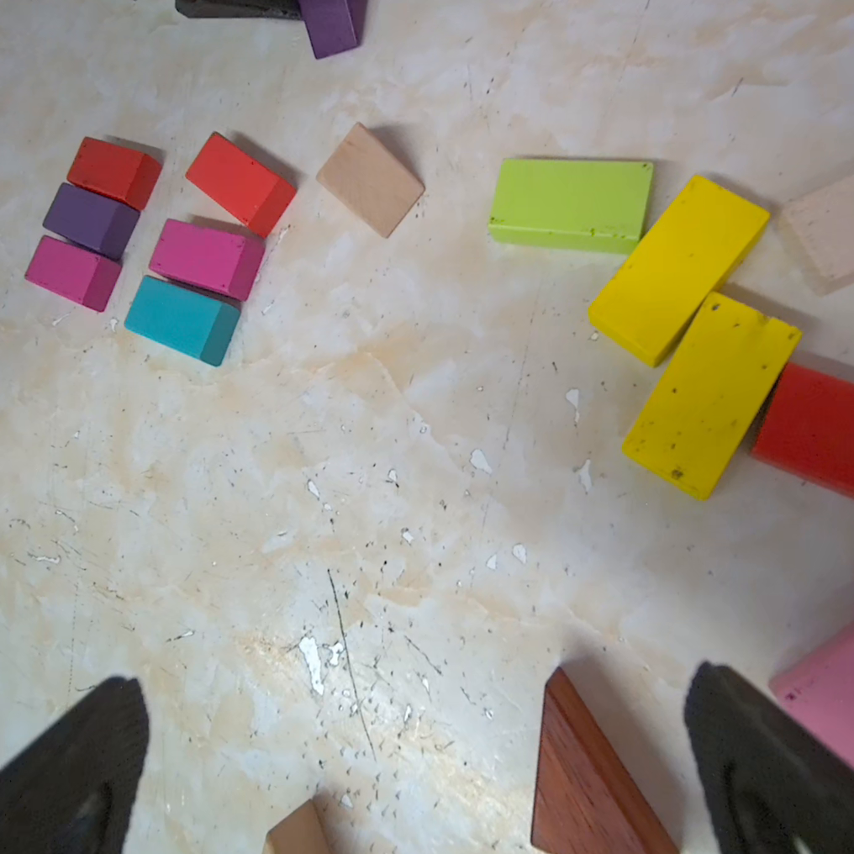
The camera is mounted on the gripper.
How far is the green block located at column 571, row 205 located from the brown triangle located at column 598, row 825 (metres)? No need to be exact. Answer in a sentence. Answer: Measured point to point, the green block located at column 571, row 205 and the brown triangle located at column 598, row 825 are 0.19m apart.
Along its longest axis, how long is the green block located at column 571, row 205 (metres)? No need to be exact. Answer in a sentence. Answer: Physically, the green block located at column 571, row 205 is about 0.06m in length.
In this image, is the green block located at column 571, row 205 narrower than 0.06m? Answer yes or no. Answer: Yes
